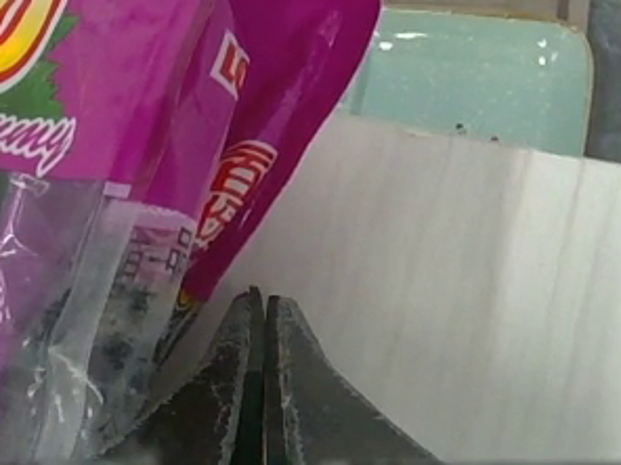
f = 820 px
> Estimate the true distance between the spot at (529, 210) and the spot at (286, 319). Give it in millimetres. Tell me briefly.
Estimated: 57 mm.
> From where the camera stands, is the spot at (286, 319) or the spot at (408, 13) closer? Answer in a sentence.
The spot at (286, 319) is closer.
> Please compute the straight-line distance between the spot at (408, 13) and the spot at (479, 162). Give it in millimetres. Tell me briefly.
Approximately 415 mm.
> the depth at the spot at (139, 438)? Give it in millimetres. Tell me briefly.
Maybe 85 mm.
